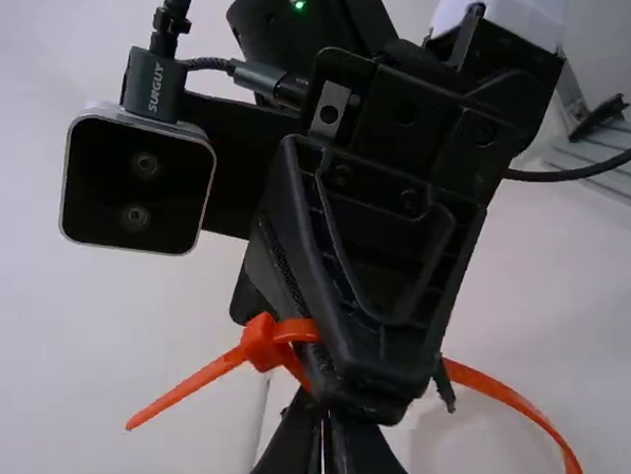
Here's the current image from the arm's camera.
Distance from camera to the surface at [575, 79] minus distance to the surface at [389, 336]: what is it, in inches?
=> About 26.9 inches
Distance from camera to the surface at [563, 163] minus distance to the surface at [357, 89]: what is it, in inches?
=> About 23.4 inches
Distance from camera to the surface at [146, 347] minus distance to the surface at [447, 275]: what is it, in inches?
=> About 20.2 inches
Find the distance between the surface at [290, 217] and the camera. Answer in inches.
=> About 3.9 inches
Distance, the surface at [146, 347] to the surface at [447, 275], in inches?
=> About 23.8 inches
